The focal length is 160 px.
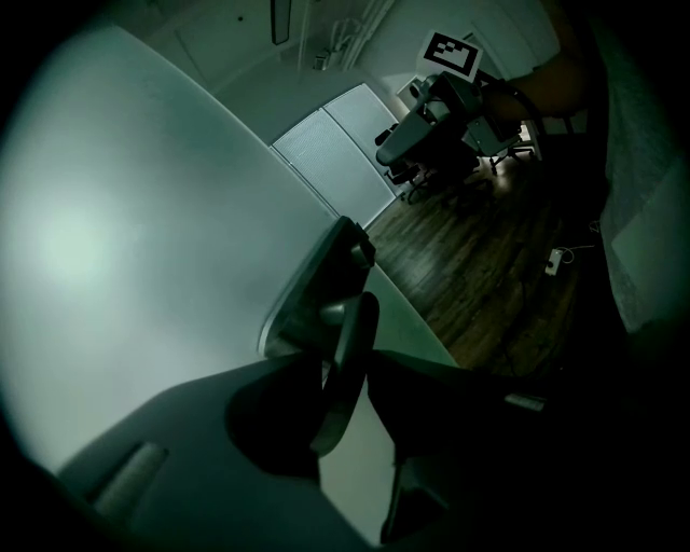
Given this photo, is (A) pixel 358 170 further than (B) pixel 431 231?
Yes

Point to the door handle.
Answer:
(347, 356)

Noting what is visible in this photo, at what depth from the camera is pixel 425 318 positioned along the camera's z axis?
42.91 inches

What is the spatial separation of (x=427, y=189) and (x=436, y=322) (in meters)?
2.126

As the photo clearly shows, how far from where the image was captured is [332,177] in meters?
2.477

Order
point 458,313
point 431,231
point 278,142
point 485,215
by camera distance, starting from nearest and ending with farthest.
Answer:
1. point 458,313
2. point 485,215
3. point 431,231
4. point 278,142

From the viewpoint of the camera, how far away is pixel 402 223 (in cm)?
214.4

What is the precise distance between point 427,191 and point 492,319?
213.5 cm

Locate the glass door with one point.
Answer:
(129, 237)

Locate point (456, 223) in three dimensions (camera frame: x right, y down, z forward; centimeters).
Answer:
(110.4, -48.9, 140.3)

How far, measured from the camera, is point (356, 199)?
2.708 meters

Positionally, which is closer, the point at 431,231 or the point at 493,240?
the point at 493,240

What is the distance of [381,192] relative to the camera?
2733 millimetres

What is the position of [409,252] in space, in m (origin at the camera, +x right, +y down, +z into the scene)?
(0.685, -0.214, 1.684)

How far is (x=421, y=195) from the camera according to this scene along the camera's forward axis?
7.355 feet

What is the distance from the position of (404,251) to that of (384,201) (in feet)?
4.974

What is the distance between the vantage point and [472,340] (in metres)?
0.765

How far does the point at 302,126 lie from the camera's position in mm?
2048

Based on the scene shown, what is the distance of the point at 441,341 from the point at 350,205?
2498 millimetres
